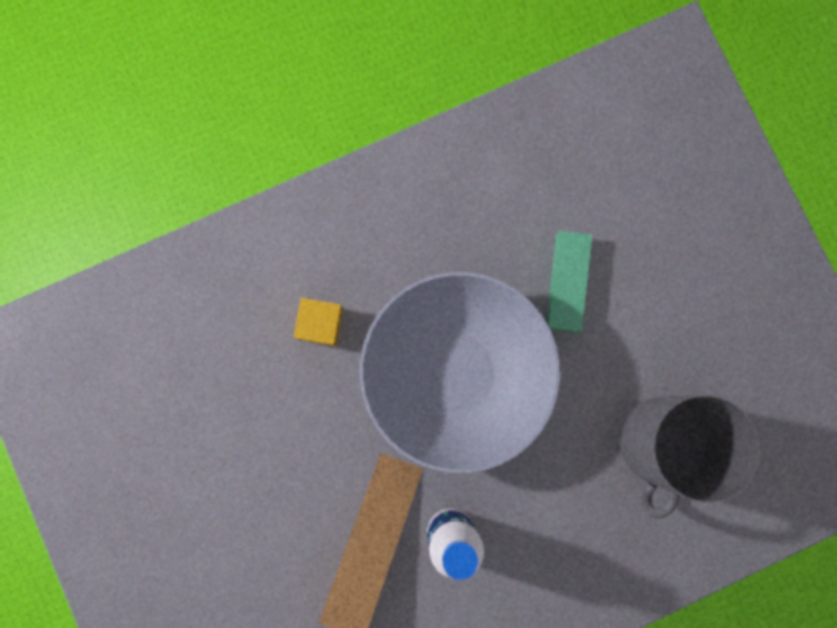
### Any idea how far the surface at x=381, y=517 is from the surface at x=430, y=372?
Approximately 15.3 cm.

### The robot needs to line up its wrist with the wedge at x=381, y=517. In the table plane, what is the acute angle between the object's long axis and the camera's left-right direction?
Approximately 70°.

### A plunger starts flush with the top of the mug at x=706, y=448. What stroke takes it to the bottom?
Approximately 11.9 cm.

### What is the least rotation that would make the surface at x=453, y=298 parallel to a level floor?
Approximately 52°.

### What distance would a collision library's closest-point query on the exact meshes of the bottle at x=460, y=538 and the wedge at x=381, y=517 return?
Approximately 2.4 cm.

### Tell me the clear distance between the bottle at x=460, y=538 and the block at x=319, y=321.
Approximately 19.6 cm.

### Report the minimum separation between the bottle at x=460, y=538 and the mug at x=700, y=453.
Approximately 15.9 cm.

